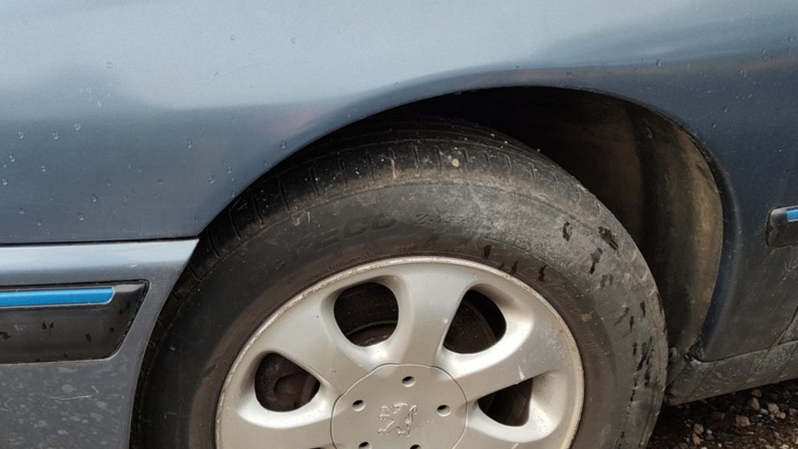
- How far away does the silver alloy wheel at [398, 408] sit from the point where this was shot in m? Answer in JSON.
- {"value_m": 1.60}
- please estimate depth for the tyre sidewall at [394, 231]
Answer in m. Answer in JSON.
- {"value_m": 1.49}
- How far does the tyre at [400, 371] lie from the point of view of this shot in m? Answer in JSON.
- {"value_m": 1.58}
